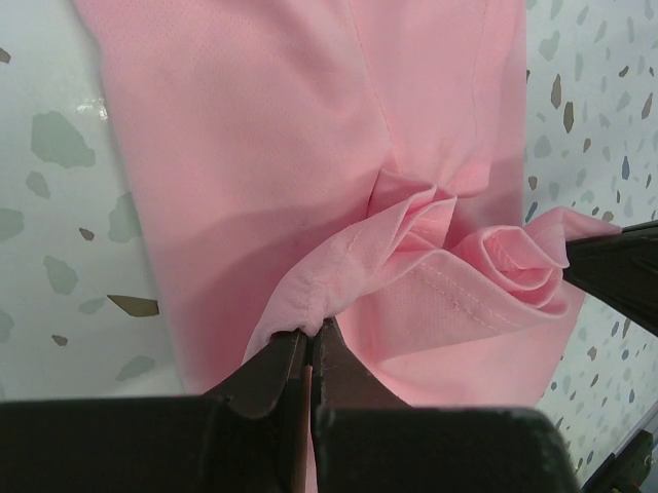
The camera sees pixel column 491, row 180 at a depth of 22.6 cm.
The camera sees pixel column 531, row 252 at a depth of 15.9 cm.
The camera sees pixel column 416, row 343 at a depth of 16.4 cm.
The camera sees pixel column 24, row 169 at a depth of 12.2 cm.
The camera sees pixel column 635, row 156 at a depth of 33.3 cm.
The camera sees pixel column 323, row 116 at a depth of 15.9 cm.
